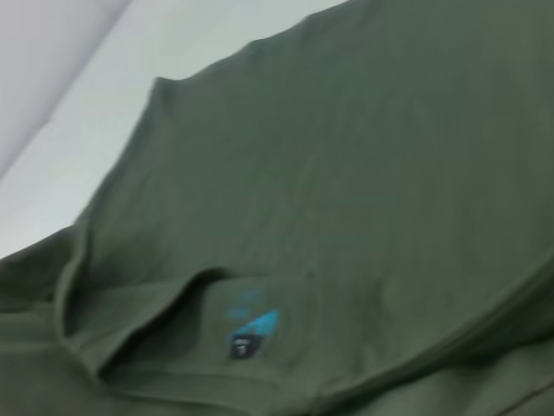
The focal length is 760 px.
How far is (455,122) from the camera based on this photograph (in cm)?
40.7

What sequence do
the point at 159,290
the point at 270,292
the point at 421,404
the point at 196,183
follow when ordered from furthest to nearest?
the point at 196,183 > the point at 159,290 > the point at 270,292 > the point at 421,404

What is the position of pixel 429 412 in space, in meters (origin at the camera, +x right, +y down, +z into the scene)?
(0.058, 0.078, 0.298)

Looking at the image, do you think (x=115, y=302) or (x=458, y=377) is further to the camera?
(x=115, y=302)

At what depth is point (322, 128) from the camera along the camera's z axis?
49.5 centimetres

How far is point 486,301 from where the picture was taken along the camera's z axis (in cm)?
31.0

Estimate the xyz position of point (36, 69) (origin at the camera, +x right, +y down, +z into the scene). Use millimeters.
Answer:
(-336, -194, 1048)

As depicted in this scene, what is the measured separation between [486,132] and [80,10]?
853 millimetres

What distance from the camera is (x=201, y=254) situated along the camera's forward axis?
0.49m

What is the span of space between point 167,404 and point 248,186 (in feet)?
0.53

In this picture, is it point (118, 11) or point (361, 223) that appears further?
point (118, 11)

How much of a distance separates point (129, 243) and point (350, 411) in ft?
0.93

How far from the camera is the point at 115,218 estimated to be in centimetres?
61.2

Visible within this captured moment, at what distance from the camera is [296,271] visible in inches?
16.38

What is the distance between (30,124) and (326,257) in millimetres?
746

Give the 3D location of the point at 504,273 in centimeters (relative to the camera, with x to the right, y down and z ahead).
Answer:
(9.3, 2.7, 31.9)

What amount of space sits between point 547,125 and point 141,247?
0.30 m

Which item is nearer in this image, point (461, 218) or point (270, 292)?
point (461, 218)

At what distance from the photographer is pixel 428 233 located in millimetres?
367

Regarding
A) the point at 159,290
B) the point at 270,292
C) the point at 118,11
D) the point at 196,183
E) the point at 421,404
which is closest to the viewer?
the point at 421,404

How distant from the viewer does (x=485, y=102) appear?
401 mm

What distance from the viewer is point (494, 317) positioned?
30.3cm

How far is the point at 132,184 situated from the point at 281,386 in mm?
320
